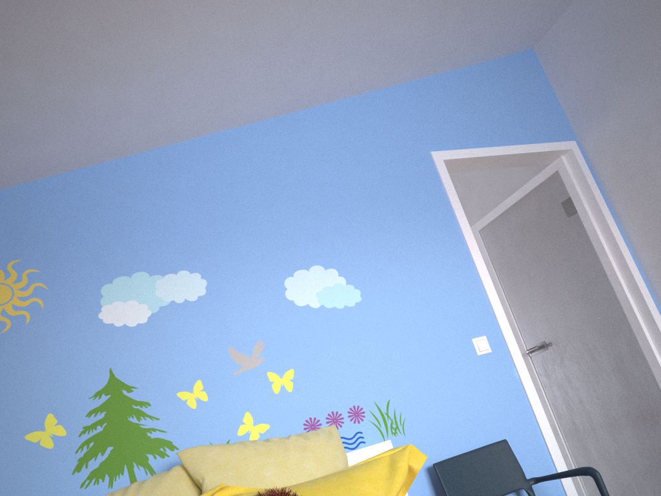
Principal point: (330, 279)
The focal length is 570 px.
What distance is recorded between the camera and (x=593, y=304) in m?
3.36

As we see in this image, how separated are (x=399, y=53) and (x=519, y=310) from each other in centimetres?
195

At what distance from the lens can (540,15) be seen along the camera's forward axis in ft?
10.7

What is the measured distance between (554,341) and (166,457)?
2595mm

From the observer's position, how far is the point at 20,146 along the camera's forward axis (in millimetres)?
2039

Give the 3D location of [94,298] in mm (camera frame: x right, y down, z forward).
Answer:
(-890, 70, 2156)

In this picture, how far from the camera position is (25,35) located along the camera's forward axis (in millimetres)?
1634

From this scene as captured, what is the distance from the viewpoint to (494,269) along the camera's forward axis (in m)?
4.04

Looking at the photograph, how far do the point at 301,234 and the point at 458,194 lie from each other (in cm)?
235

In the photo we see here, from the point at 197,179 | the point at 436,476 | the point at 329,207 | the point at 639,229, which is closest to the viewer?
the point at 436,476

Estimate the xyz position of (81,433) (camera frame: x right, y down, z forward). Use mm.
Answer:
(-857, 529, 1968)

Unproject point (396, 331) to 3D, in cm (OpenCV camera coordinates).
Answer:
(29, 23, 252)

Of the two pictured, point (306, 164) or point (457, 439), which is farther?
point (306, 164)

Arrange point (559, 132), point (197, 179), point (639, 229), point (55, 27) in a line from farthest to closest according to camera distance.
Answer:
point (559, 132) > point (639, 229) > point (197, 179) > point (55, 27)

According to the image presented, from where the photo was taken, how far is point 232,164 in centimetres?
258

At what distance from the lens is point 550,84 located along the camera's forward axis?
355cm

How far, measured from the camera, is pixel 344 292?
8.24ft

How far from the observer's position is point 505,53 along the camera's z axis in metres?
3.47

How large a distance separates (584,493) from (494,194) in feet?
6.82

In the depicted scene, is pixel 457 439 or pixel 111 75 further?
pixel 457 439

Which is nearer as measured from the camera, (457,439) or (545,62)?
(457,439)

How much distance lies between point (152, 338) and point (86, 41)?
1.04 meters

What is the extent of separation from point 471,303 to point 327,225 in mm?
778
